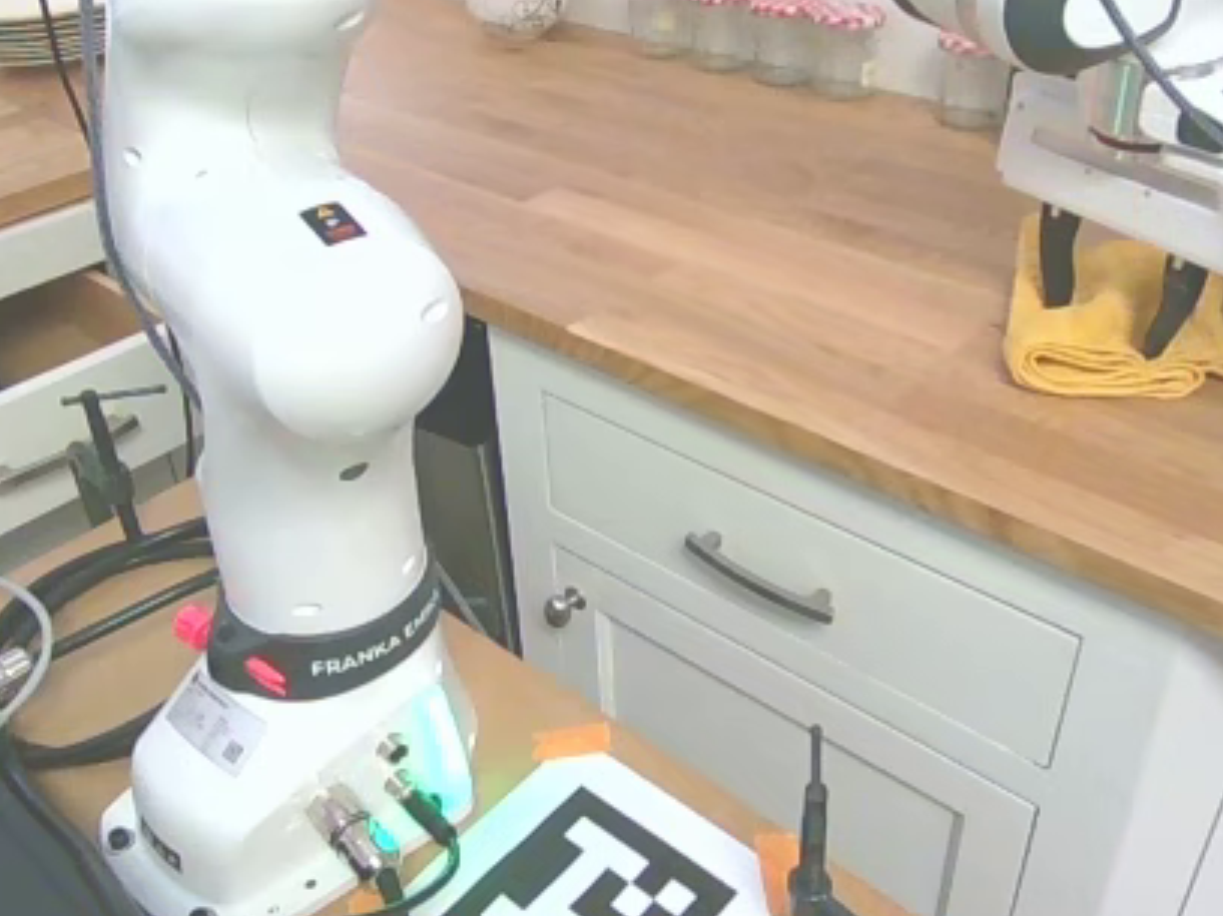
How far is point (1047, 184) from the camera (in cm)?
80.6
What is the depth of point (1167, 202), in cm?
73.4
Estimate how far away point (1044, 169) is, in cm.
80.4
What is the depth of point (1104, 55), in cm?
64.0
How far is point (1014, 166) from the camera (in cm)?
82.4
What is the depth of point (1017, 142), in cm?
81.4
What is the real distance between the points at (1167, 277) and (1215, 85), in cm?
12.9
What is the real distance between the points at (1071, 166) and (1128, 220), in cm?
5.3
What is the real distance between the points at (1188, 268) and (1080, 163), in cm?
9.7
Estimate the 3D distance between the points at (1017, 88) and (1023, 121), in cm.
2.8
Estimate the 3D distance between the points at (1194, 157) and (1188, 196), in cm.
3.4
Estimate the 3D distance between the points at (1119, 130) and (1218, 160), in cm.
5.9
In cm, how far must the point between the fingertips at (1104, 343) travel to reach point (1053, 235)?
8.7
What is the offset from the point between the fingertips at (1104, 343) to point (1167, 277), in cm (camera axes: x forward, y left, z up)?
-7.8, -1.1, 4.0
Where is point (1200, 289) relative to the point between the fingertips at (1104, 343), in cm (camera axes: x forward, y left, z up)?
-7.9, -3.2, 3.2
